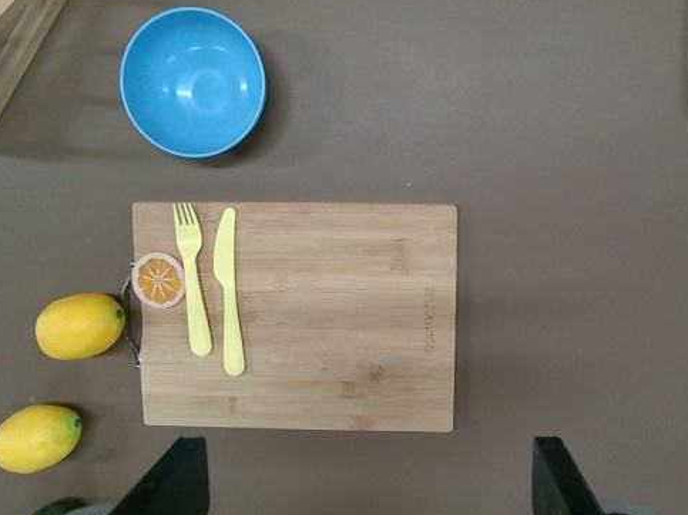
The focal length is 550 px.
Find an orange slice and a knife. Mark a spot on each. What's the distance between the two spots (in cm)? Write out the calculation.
Orange slice: pixel (155, 276), depth ~ 56.3 cm
Knife: pixel (225, 273), depth ~ 56.1 cm
Offset across the image ~ 7.3 cm
Depth offset = 56.3 - 56.1 = 0.2 cm
Total distance = sqrt(offset across the image**2 + depth offset**2) = sqrt(7.3**2 + 0.2**2) = 7.3 cm
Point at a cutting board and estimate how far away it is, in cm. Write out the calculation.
Pixel: (346, 285)
Edges: (143, 313), (454, 318)
Size in pixels = sqrt((454 - 143)**2 + (318 - 313)**2) = 311 px
True size ~ 32.3 cm
Distance = focal length * true size / size in pixels = 550 * 32.3 / 311 = 57.1 cm
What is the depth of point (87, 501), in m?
0.61
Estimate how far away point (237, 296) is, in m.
0.56
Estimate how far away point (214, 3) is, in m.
0.55
